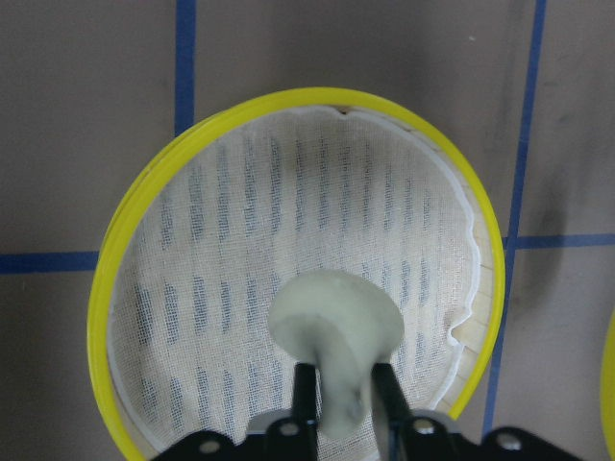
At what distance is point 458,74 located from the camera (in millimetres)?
295

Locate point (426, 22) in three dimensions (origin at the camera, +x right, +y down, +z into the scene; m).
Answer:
(0.072, -0.131, 0.280)

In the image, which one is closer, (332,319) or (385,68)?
(332,319)

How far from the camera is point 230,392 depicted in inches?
9.75

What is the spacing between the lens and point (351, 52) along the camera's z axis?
0.26 meters

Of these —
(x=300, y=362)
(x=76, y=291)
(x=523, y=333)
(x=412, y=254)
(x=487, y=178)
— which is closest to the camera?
(x=300, y=362)

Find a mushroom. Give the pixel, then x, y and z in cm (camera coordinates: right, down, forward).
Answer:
(337,331), at (0.9, 3.7, 15.9)

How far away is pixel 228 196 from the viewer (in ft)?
0.76

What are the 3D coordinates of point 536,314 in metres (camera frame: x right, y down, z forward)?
(0.184, 0.070, 0.364)

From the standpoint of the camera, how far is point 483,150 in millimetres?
314

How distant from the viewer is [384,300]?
175 millimetres

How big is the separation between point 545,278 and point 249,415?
258 millimetres

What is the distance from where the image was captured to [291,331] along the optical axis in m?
0.17

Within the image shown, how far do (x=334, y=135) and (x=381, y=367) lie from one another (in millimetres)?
135

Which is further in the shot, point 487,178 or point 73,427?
point 487,178

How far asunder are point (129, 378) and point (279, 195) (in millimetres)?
120

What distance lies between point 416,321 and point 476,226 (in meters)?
0.08

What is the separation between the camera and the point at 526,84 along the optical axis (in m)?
0.32
